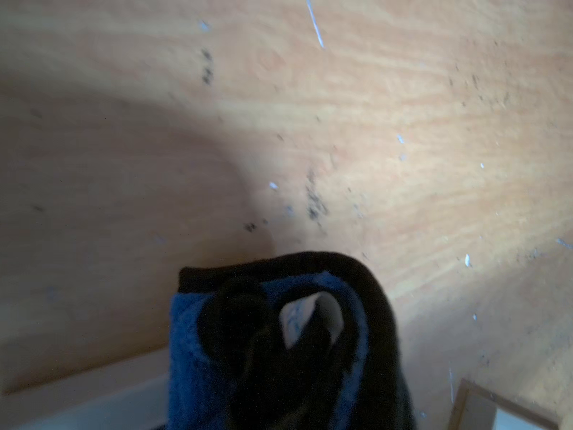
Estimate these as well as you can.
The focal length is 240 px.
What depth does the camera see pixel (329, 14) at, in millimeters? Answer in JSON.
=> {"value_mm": 127}
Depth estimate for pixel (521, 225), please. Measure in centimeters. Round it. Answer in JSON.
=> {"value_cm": 21}
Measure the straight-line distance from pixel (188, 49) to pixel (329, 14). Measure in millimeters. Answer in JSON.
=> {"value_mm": 77}
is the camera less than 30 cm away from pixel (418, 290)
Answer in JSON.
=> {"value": true}
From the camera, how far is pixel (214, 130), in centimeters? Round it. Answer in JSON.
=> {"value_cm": 11}
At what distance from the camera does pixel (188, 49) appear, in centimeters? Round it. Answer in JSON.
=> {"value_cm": 10}
